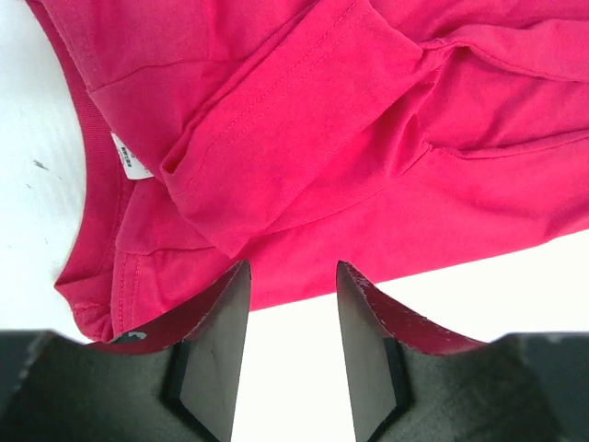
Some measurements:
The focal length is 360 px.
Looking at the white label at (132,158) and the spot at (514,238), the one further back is the spot at (514,238).
